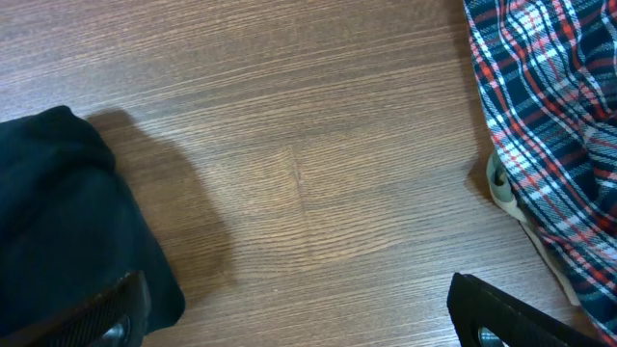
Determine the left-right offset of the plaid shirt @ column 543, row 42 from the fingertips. right by 18.5 centimeters
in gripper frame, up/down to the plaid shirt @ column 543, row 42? up by 6.3 centimeters
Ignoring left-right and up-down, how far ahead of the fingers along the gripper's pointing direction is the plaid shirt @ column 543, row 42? approximately 19.3 centimeters
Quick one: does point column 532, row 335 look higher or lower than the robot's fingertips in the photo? lower
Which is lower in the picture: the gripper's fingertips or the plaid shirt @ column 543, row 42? the gripper's fingertips
